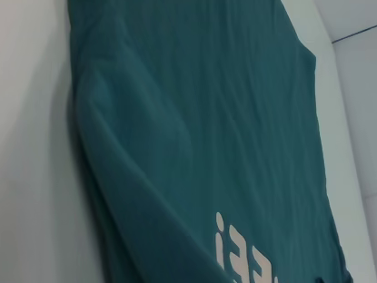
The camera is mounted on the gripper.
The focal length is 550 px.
**Question:** Along the viewing direction, how far away is the shirt @ column 200, row 154 (inches)?
**Answer:** 14.2 inches

**Question:** Along the viewing direction, how far away is the point at column 314, row 3 (inches)?
**Answer:** 43.7 inches

**Question:** Along the viewing direction, how far away is the point at column 54, row 137 (inches)?
**Answer:** 9.0 inches

**Question:** Along the viewing direction, how far away is the point at column 306, row 123 (inches)?
**Answer:** 27.5 inches

**Question:** Along the viewing direction, how far away is the point at column 65, row 127 (inches)?
**Answer:** 9.4 inches

**Question:** Along the viewing direction, how far away is the point at column 168, row 80 (inches)?
**Answer:** 13.7 inches

